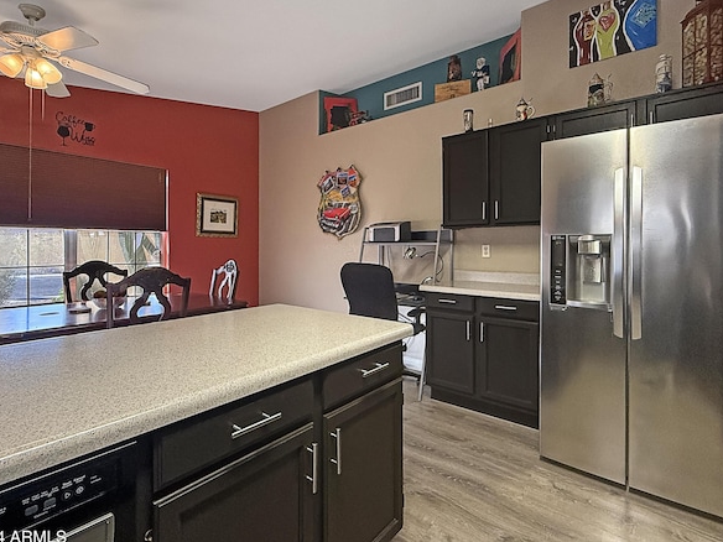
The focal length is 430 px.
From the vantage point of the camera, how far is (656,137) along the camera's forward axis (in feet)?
6.58

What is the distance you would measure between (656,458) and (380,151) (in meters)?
3.40

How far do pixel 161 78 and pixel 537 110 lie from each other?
361 cm

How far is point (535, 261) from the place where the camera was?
10.8 feet

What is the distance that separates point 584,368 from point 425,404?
1.40m

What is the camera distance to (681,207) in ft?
6.39

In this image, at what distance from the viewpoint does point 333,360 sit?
1.26 meters

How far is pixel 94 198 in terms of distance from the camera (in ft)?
14.3

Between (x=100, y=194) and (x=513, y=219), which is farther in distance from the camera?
(x=100, y=194)

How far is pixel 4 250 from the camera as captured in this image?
155 inches

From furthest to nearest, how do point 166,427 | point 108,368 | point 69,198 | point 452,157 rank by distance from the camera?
1. point 69,198
2. point 452,157
3. point 108,368
4. point 166,427

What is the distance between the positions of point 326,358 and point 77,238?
4241 millimetres

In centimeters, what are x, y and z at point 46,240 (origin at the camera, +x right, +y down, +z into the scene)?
(-309, -30, 419)

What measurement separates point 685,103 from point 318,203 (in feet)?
11.6

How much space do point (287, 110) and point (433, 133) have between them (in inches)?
87.9

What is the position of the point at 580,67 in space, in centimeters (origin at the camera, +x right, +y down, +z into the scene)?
(158, -147, 306)

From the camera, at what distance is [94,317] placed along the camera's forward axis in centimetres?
278

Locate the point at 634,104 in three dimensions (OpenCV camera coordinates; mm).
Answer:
(1611, -983, 2500)

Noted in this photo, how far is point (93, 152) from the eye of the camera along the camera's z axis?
433 centimetres

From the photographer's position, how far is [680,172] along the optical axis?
6.40 ft

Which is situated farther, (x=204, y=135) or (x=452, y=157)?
(x=204, y=135)

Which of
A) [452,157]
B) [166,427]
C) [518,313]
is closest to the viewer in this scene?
[166,427]

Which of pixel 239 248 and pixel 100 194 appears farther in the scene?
pixel 239 248
